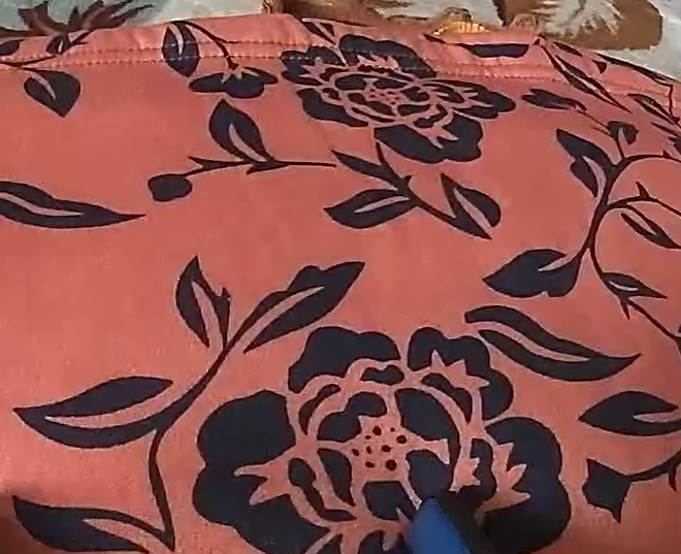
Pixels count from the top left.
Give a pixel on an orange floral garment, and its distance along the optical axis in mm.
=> (x=248, y=293), 145 mm
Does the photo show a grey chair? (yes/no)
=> no
